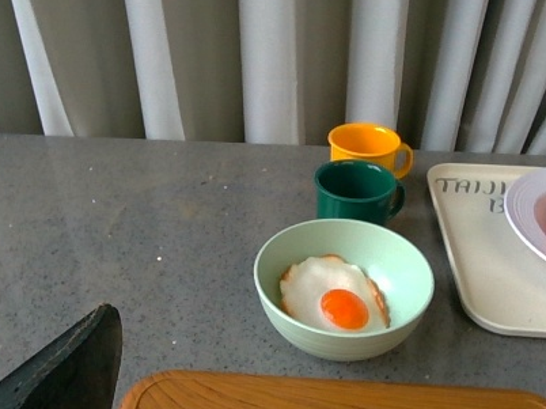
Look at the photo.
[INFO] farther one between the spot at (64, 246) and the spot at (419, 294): The spot at (64, 246)
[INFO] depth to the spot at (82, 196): 59.8 cm
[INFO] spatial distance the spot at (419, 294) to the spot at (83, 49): 50.3 cm
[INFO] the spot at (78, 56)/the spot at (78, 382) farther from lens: The spot at (78, 56)
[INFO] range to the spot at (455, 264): 47.8 cm
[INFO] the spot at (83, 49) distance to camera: 66.5 cm
